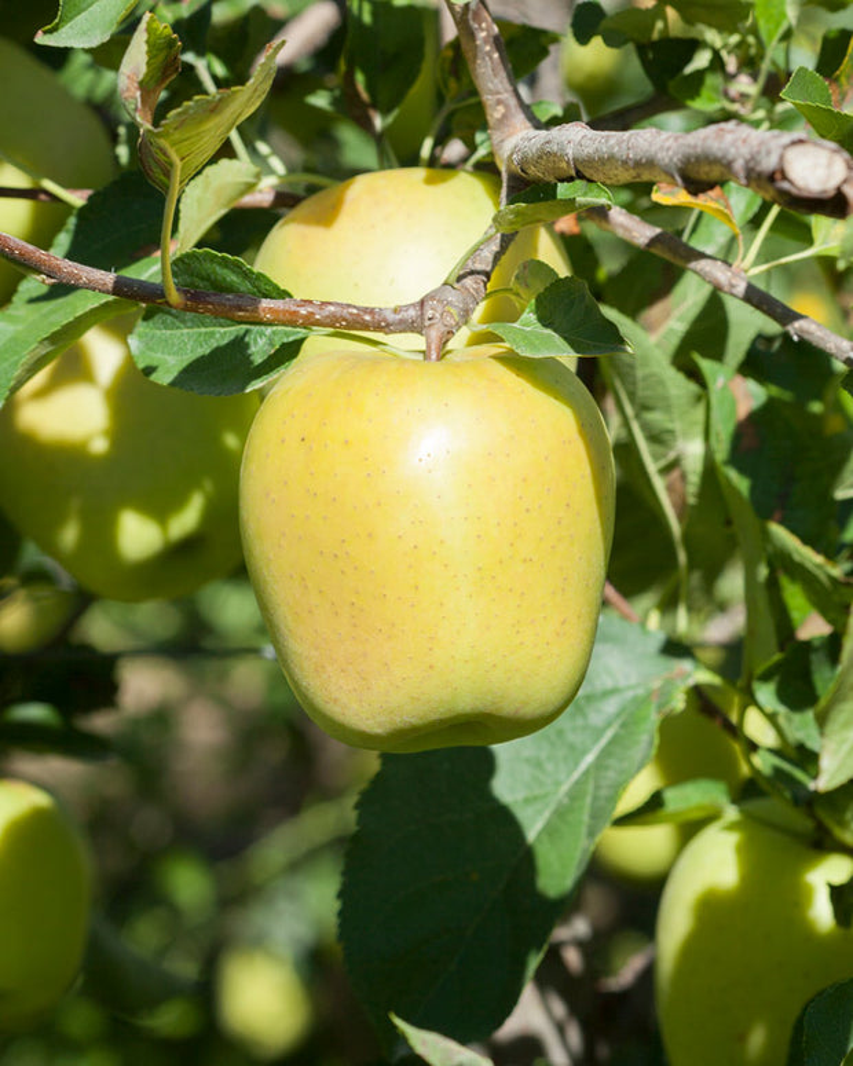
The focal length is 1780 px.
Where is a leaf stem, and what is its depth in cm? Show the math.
Pixel: (168, 230)
Endpoints: (169, 306), (171, 146)
Span in the image = sqrt((171 - 169)^2 + (306 - 146)^2) = 160 px
Real span ≈ 2.8 cm
Distance = focal length * real span / span in the image = 1780 * 2.8 / 160 = 31.1 cm
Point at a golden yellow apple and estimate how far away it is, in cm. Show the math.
Pixel: (428, 541)
Endpoints: (412, 356), (447, 744)
Span in the image = sqrt((447 - 412)^2 + (744 - 356)^2) = 390 px
Real span ≈ 7.1 cm
Distance = focal length * real span / span in the image = 1780 * 7.1 / 390 = 32.4 cm
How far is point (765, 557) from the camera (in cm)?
43.1
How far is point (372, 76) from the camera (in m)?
0.434
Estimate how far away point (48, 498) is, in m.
0.415
